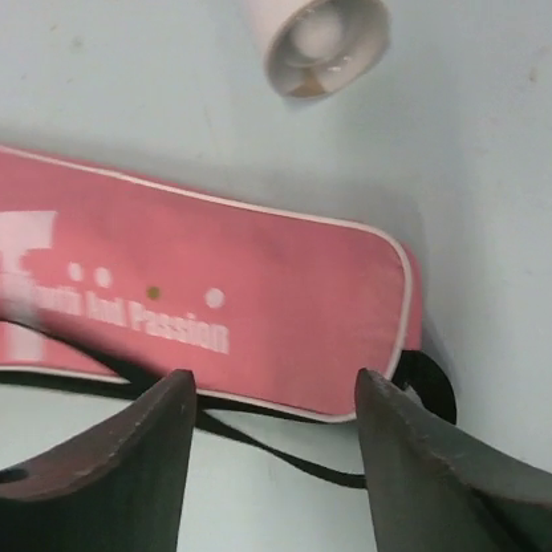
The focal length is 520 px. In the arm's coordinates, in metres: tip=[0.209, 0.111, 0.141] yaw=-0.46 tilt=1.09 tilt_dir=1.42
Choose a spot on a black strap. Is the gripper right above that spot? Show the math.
Black strap: pixel (419, 372)
Spot straight below the gripper: (399, 373)
Offset right in the image ~ 0.014 m
Offset up in the image ~ 0.000 m
Image right, in the arm's axes = (cos(yaw), sin(yaw)) = (cos(-0.46), sin(-0.46)) = (0.896, -0.444)
Image up, in the arm's axes = (-sin(yaw), cos(yaw)) = (0.444, 0.896)
Move = offset right * image right + offset up * image up = 0.014 * (0.896, -0.444) + 0.000 * (0.444, 0.896) = (0.013, -0.006) m
New position = tip + move = (0.209, 0.111) + (0.013, -0.006) = (0.222, 0.105) m
Length of the move = sqrt(0.013**2 + (-0.006)**2) = 0.014 m
Lined up (within 0.02 m)? 0.014 < 0.02, so yes
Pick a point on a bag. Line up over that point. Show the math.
Bag: pixel (275, 304)
Spot straight below the gripper: (399, 373)
Offset right in the image ~ -0.048 m
Offset up in the image ~ 0.034 m
Image right, in the arm's axes = (cos(yaw), sin(yaw)) = (cos(-0.46), sin(-0.46)) = (0.896, -0.444)
Image up, in the arm's axes = (-sin(yaw), cos(yaw)) = (0.444, 0.896)
Move = offset right * image right + offset up * image up = -0.048 * (0.896, -0.444) + 0.034 * (0.444, 0.896) = (-0.028, 0.052) m
New position = tip + move = (0.209, 0.111) + (-0.028, 0.052) = (0.181, 0.163) m
Length of the move = sqrt((-0.028)**2 + 0.052**2) = 0.059 m
Lined up before moving (within 0.02 m)? 0.059 >= 0.02, so no
